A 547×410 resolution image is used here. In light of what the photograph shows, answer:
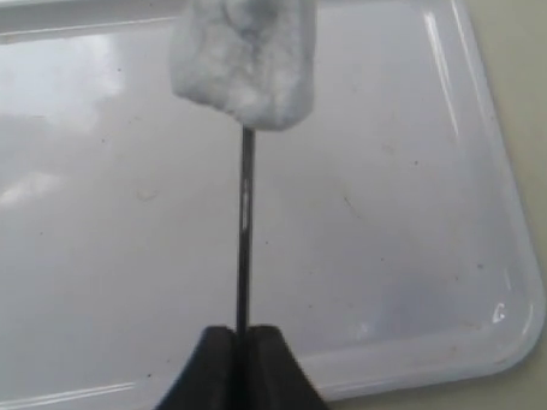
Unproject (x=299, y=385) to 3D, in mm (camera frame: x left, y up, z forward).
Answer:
(-4, -28, 92)

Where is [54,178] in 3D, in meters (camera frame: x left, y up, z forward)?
(0.096, 0.012, 0.258)

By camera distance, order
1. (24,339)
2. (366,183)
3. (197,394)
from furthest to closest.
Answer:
1. (366,183)
2. (24,339)
3. (197,394)

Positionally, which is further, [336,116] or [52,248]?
[336,116]

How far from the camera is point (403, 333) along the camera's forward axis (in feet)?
0.823

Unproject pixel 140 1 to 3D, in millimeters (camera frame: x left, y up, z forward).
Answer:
(62, 95, 276)

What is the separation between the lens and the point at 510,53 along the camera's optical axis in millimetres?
292

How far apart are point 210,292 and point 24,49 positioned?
0.142m

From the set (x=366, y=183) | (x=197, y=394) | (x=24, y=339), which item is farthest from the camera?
(x=366, y=183)

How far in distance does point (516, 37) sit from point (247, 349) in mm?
249

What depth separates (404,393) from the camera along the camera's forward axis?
0.246 m

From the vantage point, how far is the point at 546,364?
0.835 ft

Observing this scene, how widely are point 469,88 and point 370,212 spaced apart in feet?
0.248

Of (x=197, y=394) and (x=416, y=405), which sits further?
(x=416, y=405)

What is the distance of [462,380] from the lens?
25.0 cm

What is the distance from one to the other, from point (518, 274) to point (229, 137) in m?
0.138

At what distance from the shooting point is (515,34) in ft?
0.967

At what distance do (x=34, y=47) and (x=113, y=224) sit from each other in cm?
9.3

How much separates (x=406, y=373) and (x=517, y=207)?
0.288 feet

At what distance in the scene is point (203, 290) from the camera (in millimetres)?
249

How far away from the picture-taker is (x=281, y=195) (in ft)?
0.861

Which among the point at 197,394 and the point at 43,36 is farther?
the point at 43,36

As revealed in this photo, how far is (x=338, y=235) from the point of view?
260mm
